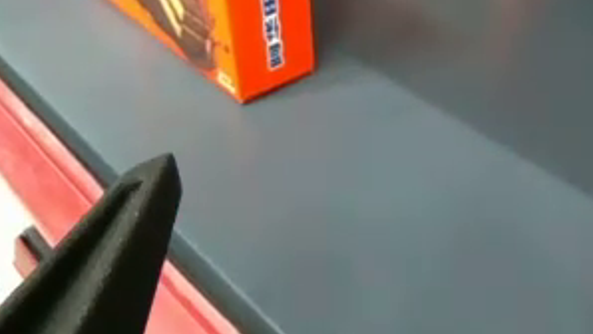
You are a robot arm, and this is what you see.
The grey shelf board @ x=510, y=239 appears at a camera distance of 22.5 cm.
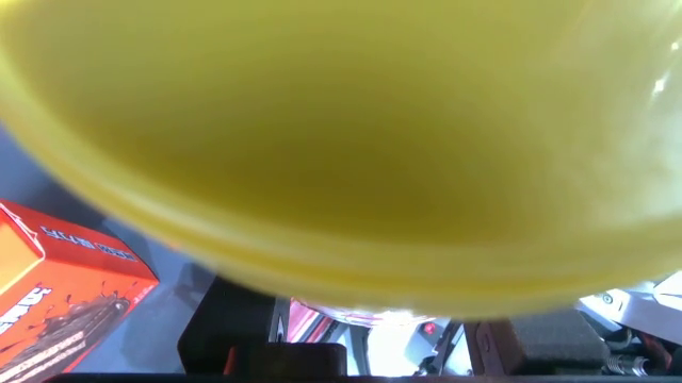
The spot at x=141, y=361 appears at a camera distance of 19.7 cm.
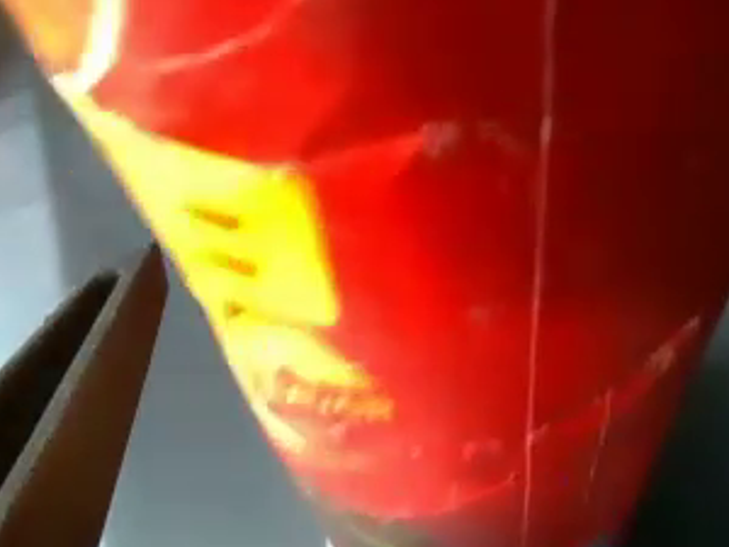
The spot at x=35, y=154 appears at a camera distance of 27.1 cm.
